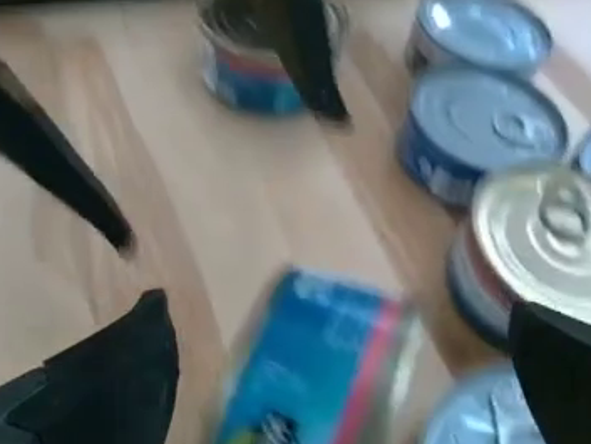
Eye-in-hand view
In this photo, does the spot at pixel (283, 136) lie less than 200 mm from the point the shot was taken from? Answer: No
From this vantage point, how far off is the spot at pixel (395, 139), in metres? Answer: 0.318 m
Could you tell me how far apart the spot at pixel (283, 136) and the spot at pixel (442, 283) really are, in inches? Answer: 4.7 in
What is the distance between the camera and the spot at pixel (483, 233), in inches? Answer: 9.0 in
